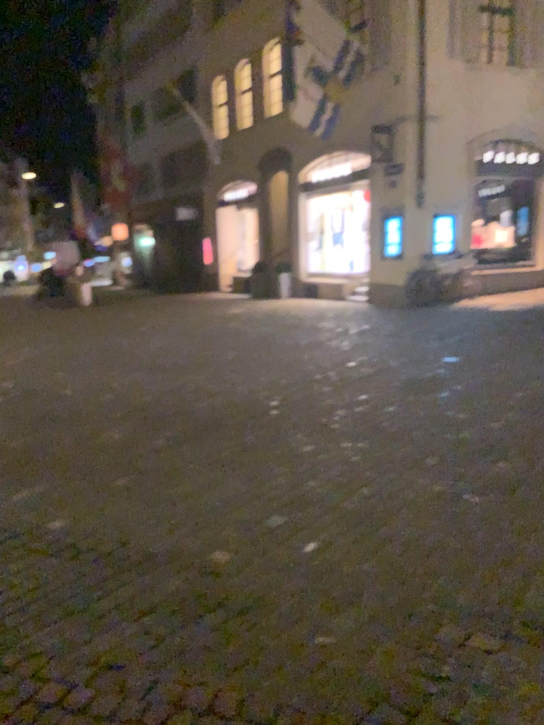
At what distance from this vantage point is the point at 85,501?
12.2 feet

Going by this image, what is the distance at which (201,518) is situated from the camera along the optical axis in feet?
11.2

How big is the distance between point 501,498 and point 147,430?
276 cm

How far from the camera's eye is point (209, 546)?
3.11 meters

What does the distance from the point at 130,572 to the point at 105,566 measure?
5.9 inches

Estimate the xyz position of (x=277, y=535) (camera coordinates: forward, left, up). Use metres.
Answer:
(3.19, -0.04, -0.94)

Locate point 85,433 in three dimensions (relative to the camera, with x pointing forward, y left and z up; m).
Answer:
(4.98, 1.51, -0.64)

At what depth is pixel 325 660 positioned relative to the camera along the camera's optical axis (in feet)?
7.35

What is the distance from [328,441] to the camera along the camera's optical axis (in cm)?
454

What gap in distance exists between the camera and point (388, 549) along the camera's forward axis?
3.00 meters

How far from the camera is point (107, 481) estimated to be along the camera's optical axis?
4004 millimetres

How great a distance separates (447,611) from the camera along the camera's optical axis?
2.50 metres

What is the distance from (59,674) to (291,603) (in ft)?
3.08

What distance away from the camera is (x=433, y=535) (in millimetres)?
3127

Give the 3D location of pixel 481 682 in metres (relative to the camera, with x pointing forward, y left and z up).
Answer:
(2.10, -0.72, -1.12)

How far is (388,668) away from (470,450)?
235cm

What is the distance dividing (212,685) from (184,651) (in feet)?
0.74
